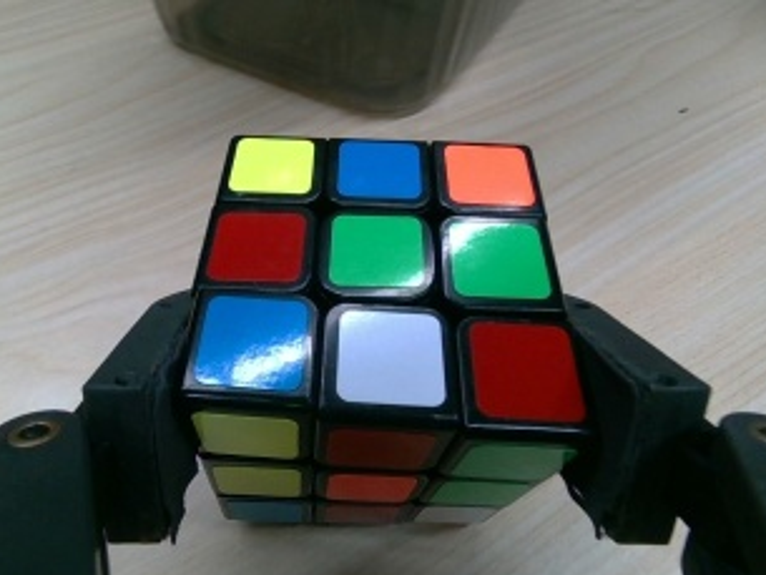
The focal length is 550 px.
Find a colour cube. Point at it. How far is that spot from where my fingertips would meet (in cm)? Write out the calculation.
Where the fingertips would meet: at (370, 338), depth ≈ 11.4 cm
Colour cube: at (380, 400), depth ≈ 6.8 cm
Forward = object depth - fingertip depth = 6.8 - 11.4 = -4.6 cm
Right of the fingertips ≈ -0.3 cm
Down from the fingertips ≈ 0.5 cm
Distance = sqrt(forward^2 + right^2 + down^2) = sqrt((-4.6)^2 + (-0.3)^2 + 0.5^2) = 4.6 cm
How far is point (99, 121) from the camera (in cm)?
20.1
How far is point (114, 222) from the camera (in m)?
0.173
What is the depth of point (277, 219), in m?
0.085
